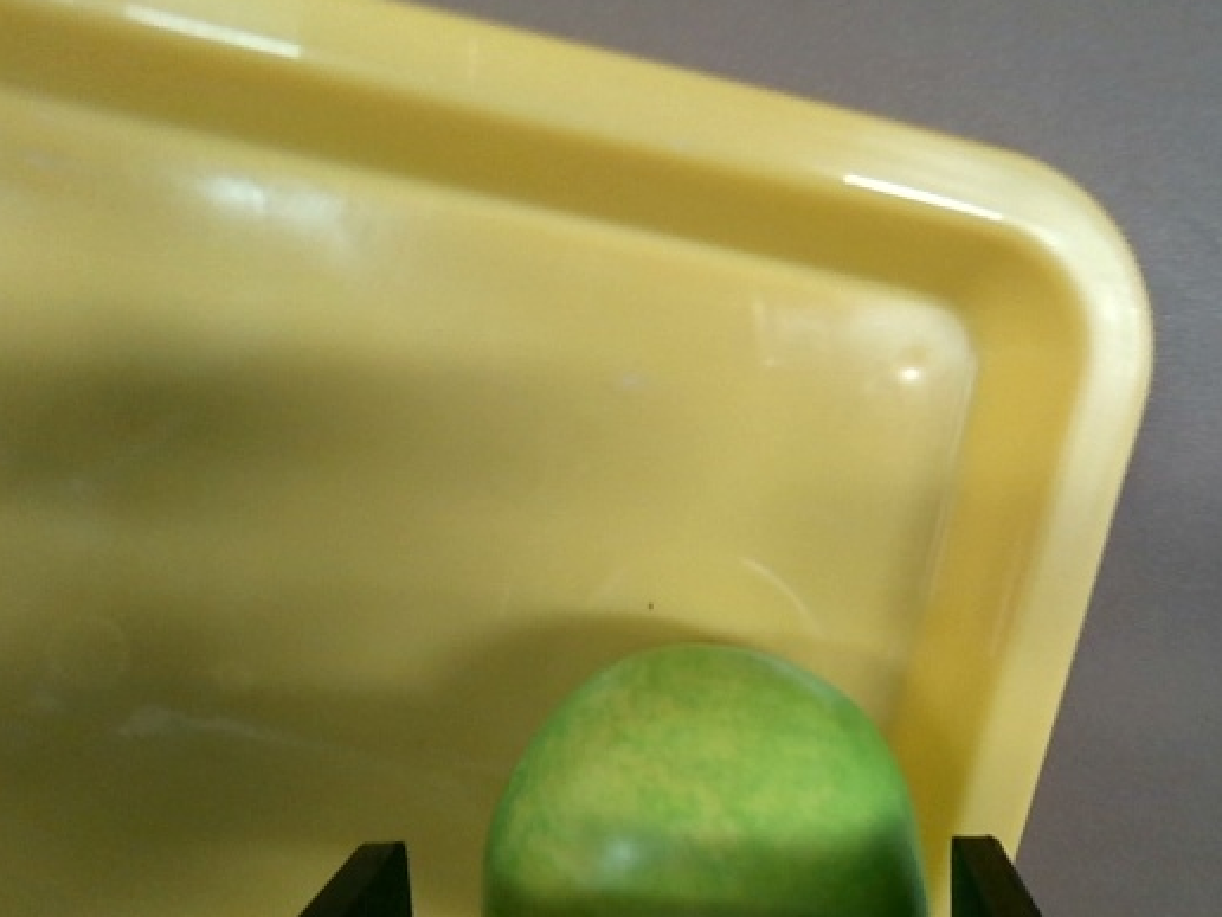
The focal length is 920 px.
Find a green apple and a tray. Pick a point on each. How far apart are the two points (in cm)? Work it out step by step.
Green apple: at (706, 896), depth ≈ 13.6 cm
Tray: at (444, 363), depth ≈ 18.4 cm
Gap across the image ≈ 10.3 cm
Depth gap = 18.4 - 13.6 = 4.8 cm
Total distance = sqrt(gap across the image^2 + depth gap^2) = sqrt(10.3^2 + 4.8^2) = 11.4 cm
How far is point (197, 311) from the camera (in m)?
0.179
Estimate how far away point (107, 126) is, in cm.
17.2
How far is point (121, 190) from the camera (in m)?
0.174
